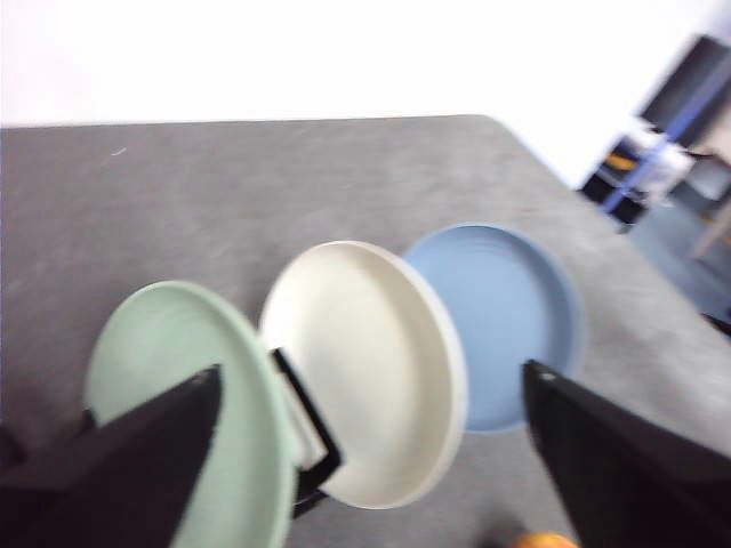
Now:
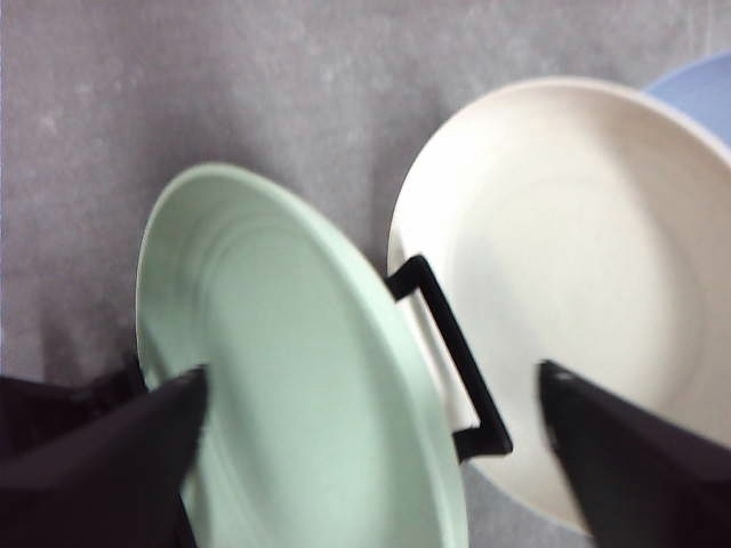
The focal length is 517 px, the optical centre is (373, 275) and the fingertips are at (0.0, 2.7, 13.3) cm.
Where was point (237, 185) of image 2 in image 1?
[175, 291]
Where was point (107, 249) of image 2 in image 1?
[57, 368]
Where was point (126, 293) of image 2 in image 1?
[70, 398]
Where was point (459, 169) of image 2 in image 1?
[298, 295]
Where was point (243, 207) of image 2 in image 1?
[179, 305]
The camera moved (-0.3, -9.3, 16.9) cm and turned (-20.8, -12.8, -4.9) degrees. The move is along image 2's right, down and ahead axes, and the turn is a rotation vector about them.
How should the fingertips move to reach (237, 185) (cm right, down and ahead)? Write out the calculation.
Match in image 1: (175, 291)
Lens distortion: small
With the camera's turn undone = (175, 291) rotated by (20.8, 12.8, 4.9) degrees = (300, 88)
Shift in y = 88 - 185 = -97 px
Pixels from centre = 88 - 275 = -187 px
Depth = (focal length * move down - pixels from centre * move ahead) / shift = (517 * (-9.3) - (-187) * 16.9) / (-97) = (-4808.1 - (-3160.3)) / (-97) = -1647.8 / (-97) = 17.0 cm
Right of the camera = (x - centre x) * depth / focal length = (237 - 373) * 17.0 / 517 = -4.5 cm
Down from the camera = (y - centre y) * depth / focal length = (185 - 275) * 17.0 / 517 = -3.0 cm
Offset = (right, down, depth) - fingertips = (-4.5, -3.0, 17.0) - (0.0, 2.7, 13.3) = (-4.5, -5.7, 3.7) cm
Between the fingers? no
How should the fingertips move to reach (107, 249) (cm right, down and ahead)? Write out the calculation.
Match in image 1: (57, 368)
Lens distortion: small
With the camera's turn undone = (57, 368) rotated by (20.8, 12.8, 4.9) degrees = (199, 157)
Shift in x = 199 - 107 = 92 px
Pixels from centre = 199 - 373 = -174 px
Depth = (focal length * move right - pixels from centre * move ahead) / shift = (517 * (-0.3) - (-174) * 16.9) / 92 = (-155.1 - (-2940.6)) / 92 = 2785.5 / 92 = 30.3 cm
Right of the camera = (x - centre x) * depth / focal length = (107 - 373) * 30.3 / 517 = -15.6 cm
Down from the camera = (y - centre y) * depth / focal length = (249 - 275) * 30.3 / 517 = -1.5 cm
Offset = (right, down, depth) - fingertips = (-15.6, -1.5, 30.3) - (0.0, 2.7, 13.3) = (-15.6, -4.2, 17.0) cm
Between the fingers? no
